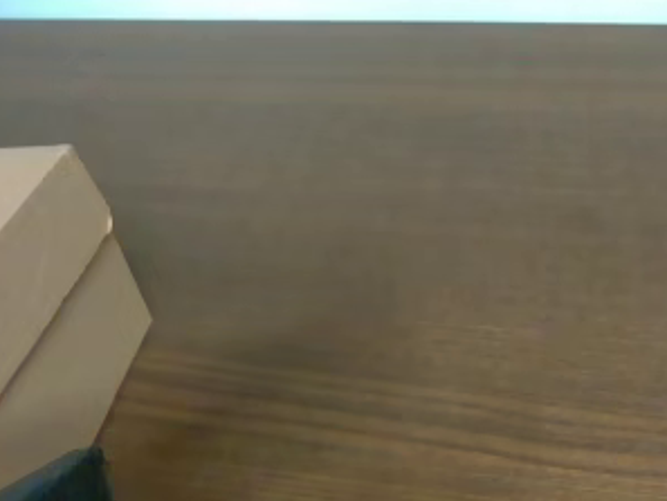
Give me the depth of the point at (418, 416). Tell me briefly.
I'd estimate 30.0 cm.
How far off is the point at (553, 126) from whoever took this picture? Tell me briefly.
Approximately 45.4 cm.
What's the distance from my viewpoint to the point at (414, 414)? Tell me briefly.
Depth: 30.1 cm.
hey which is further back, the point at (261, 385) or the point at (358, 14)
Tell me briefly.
The point at (358, 14) sits farther back.
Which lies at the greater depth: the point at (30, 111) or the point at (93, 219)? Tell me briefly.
I'd go with the point at (30, 111).
